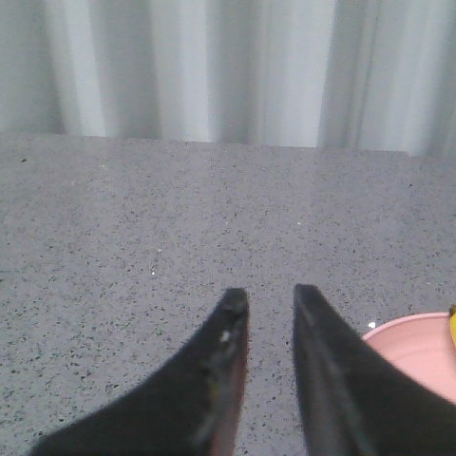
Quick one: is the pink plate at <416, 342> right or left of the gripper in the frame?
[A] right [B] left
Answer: [A]
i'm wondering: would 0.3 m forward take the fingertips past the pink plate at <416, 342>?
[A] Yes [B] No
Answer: [A]
